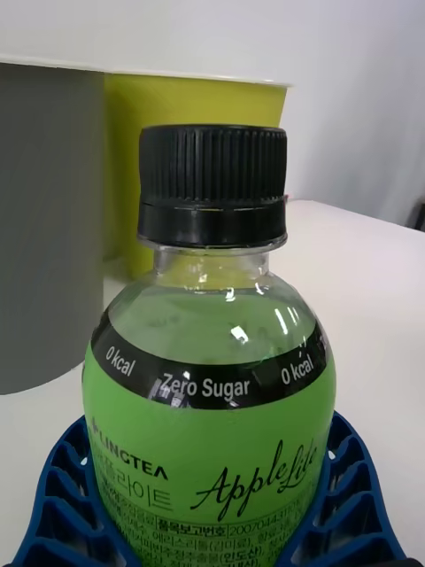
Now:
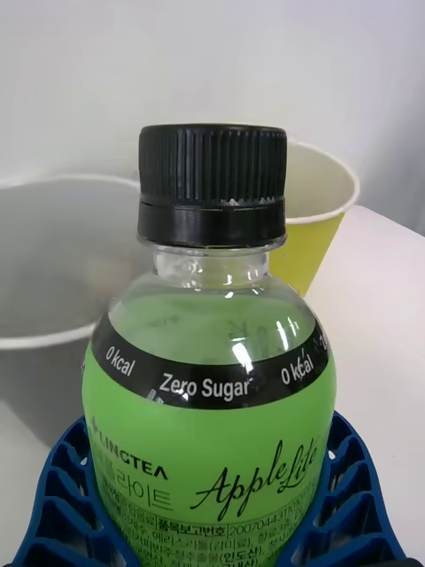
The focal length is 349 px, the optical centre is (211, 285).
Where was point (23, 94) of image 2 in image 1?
out of view
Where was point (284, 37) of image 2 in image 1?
[211, 0]
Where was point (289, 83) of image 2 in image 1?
[221, 49]
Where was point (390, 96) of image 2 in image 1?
[319, 89]
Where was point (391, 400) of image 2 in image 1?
[363, 330]
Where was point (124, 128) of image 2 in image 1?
[51, 43]
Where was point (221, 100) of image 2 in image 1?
[155, 46]
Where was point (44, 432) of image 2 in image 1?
out of view
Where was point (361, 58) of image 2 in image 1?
[287, 43]
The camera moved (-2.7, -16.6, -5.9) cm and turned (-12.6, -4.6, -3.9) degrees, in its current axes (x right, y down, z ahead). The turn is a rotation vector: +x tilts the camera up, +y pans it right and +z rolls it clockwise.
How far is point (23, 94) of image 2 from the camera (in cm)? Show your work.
Match in image 1: out of view, so can't triangulate
Depth ≈ 28.4 cm
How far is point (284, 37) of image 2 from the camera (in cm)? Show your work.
Match in image 1: (211, 0)
Lens distortion: small
Without the rotation = (211, 0) rotated by (12.6, 4.6, 3.9) degrees = (270, -160)
Parallax in y = -160 - 37 = -197 px
Pixels from centre = -160 - 285 = -445 px
Depth = (focal length × move down - pixels from centre × move ahead) / parallax = (349 × (-16.6) - (-445) × (-5.9)) / (-197) = (-5793.4 - 2625.5) / (-197) = -8418.9 / (-197) = 42.7 cm
